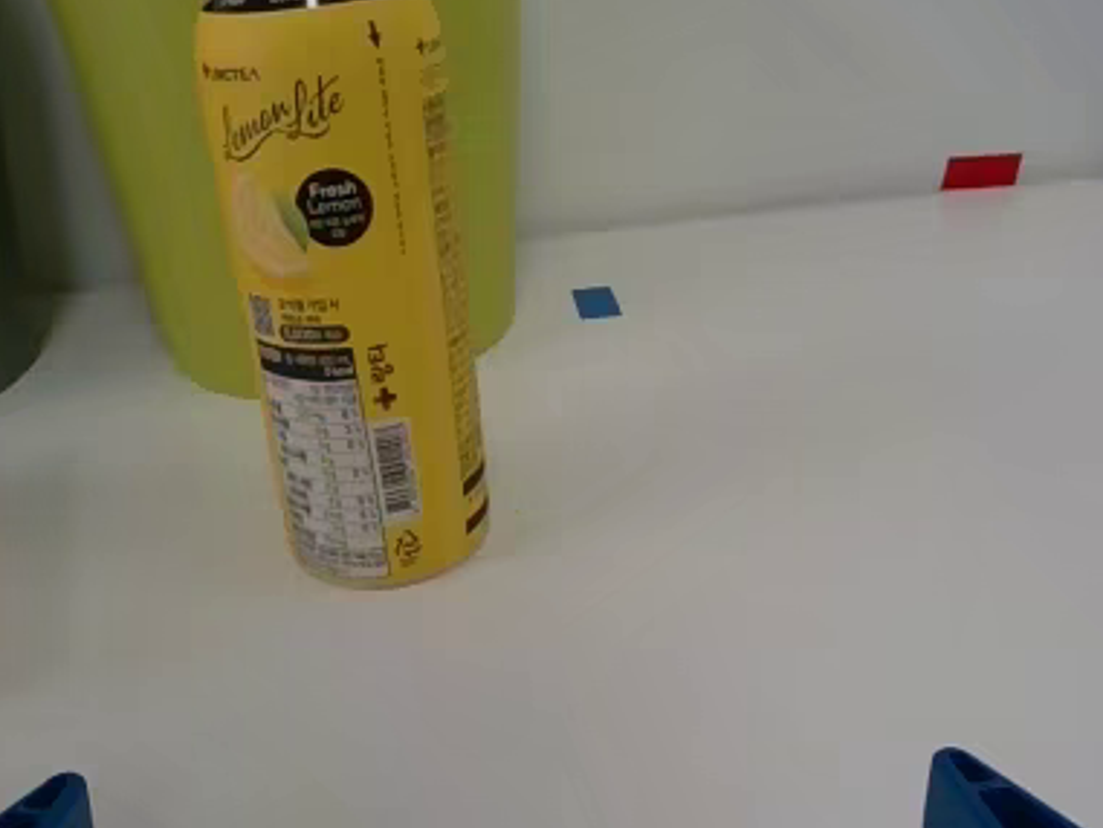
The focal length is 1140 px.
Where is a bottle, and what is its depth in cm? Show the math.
Location: (325, 94)
Edge pixels: (221, 202), (451, 179)
Size in pixels = √((451 − 221)² + (202 − 179)²) = 231 px
Physical size ≈ 5.9 cm
Distance = focal length × physical size / size in pixels = 1140 × 5.9 / 231 = 29.1 cm
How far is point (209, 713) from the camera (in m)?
0.30
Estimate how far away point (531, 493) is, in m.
0.38
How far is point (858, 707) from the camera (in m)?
0.28
